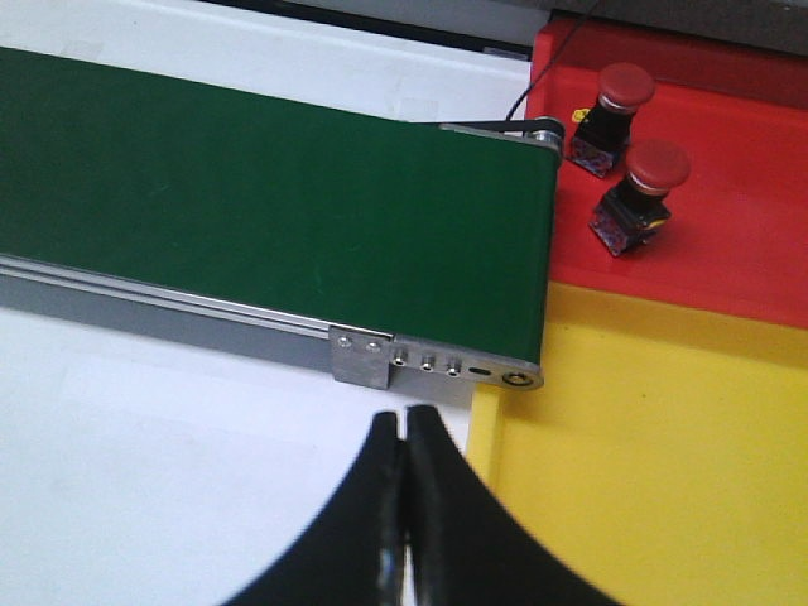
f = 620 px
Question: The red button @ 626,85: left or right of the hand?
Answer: right

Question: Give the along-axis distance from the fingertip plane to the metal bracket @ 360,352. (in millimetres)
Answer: around 204 millimetres

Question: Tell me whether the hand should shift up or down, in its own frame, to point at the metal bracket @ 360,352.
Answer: down

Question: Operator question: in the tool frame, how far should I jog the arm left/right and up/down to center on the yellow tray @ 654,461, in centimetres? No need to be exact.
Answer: 14 centimetres to the right, 15 centimetres down

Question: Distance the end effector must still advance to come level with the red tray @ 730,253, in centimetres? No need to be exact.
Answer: around 33 centimetres

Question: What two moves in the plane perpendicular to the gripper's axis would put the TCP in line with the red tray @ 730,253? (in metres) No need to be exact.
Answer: 0.23 metres to the right, 0.06 metres down

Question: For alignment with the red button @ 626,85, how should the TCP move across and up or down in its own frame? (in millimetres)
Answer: 144 millimetres to the right, 52 millimetres up

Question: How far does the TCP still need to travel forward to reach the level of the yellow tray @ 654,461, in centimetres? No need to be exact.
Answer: around 21 centimetres

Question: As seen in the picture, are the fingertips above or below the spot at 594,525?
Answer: above

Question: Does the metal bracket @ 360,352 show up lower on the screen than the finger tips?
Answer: no

